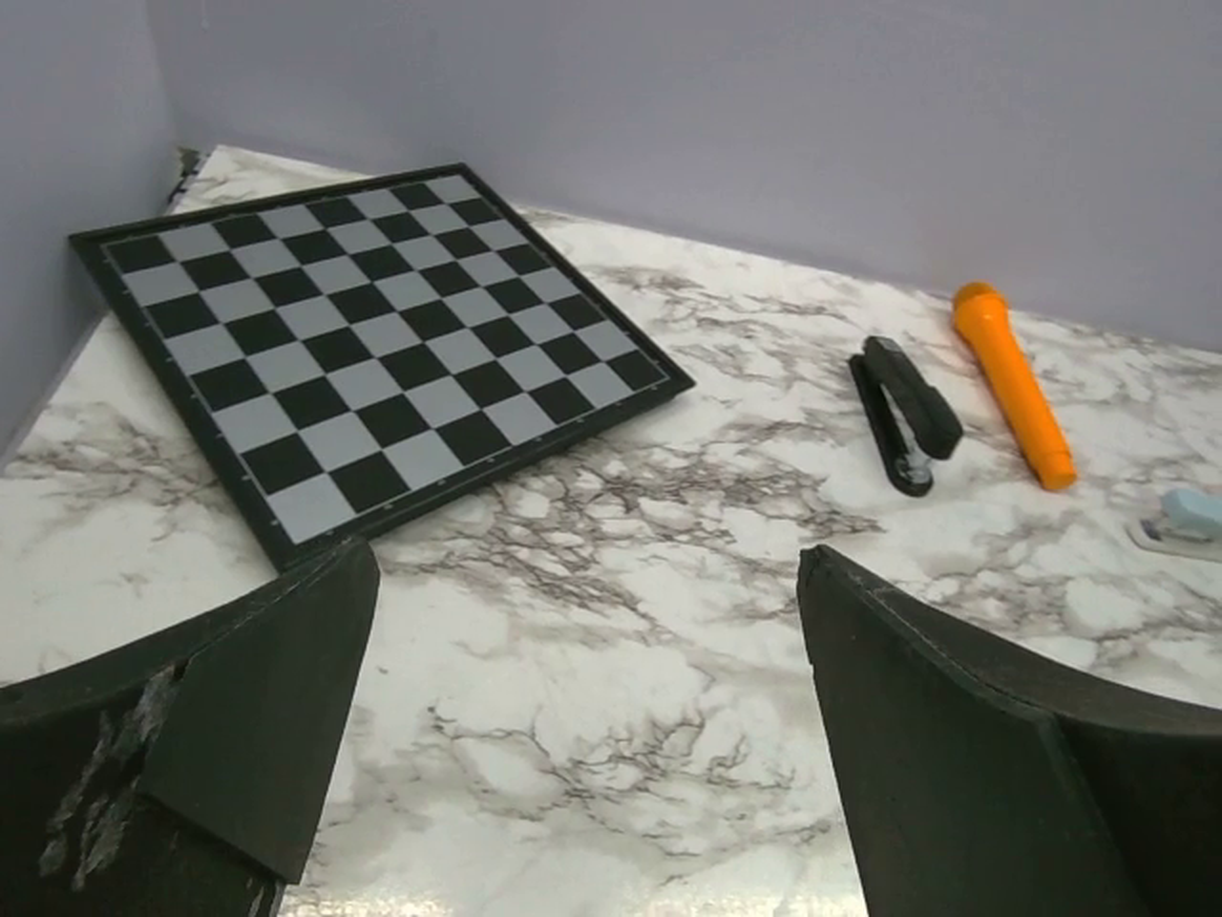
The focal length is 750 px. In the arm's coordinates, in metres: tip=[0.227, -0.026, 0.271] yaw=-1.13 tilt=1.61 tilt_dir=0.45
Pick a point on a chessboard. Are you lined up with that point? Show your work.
Chessboard: at (371, 348)
Spot straight below the gripper: (460, 884)
Offset right in the image ≈ -0.104 m
Offset up in the image ≈ 0.311 m
Image right, in the arm's axes = (cos(yaw), sin(yaw)) = (cos(-1.13), sin(-1.13)) = (0.427, -0.904)
Image up, in the arm's axes = (-sin(yaw), cos(yaw)) = (0.904, 0.427)
Move = offset right · image right + offset up · image up = -0.104 · (0.427, -0.904) + 0.311 · (0.904, 0.427) = (0.237, 0.227) m
New position = tip + move = (0.227, -0.026) + (0.237, 0.227) = (0.464, 0.201) m
Distance to move = √(0.237² + 0.227²) = 0.328 m
Lined up (within 0.02 m)? 0.328 ≥ 0.02, so no
